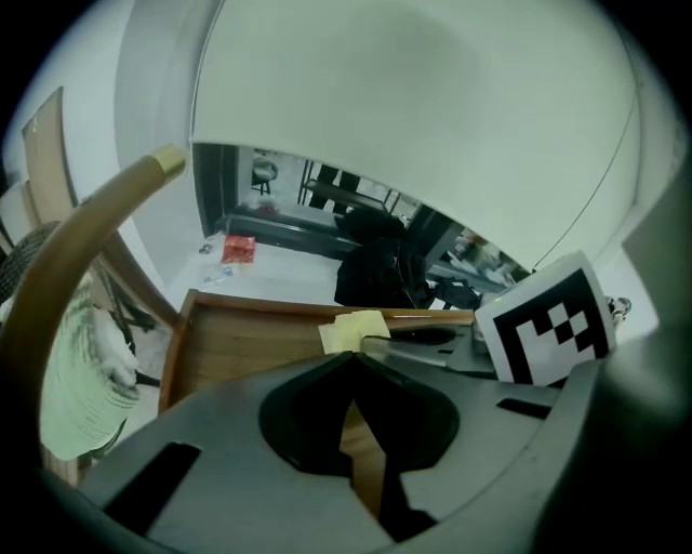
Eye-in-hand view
Depth-wise, of the point at (x=253, y=341) and the point at (x=484, y=254), the nearer is the point at (x=253, y=341).
Out of the point at (x=424, y=274) and the point at (x=290, y=131), closest to the camera is the point at (x=290, y=131).
The Euclidean distance from the point at (x=433, y=154) to the point at (x=372, y=350) measures 46.9 cm.
From the viewpoint of this photo, the point at (x=404, y=314) is 21.3 cm away.
